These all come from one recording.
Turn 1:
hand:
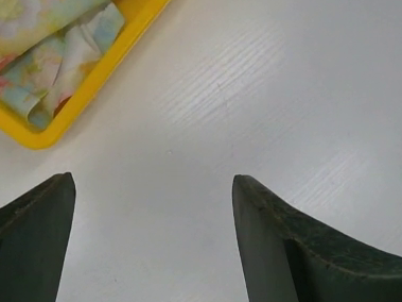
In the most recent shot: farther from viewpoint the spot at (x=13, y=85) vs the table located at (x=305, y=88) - the table located at (x=305, y=88)
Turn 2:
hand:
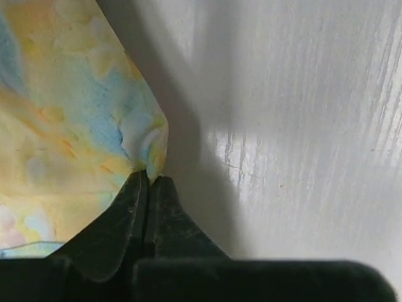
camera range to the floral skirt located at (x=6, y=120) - 161 millimetres
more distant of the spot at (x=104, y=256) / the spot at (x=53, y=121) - the spot at (x=53, y=121)
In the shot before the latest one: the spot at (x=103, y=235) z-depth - 349 millimetres
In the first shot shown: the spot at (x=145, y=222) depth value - 356 millimetres
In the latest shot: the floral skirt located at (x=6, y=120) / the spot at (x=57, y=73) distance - 32 millimetres
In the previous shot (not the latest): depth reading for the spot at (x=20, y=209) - 104 millimetres
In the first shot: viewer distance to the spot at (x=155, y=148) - 361 millimetres
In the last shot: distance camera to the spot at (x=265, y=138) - 165 millimetres
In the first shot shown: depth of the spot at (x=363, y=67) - 407 millimetres
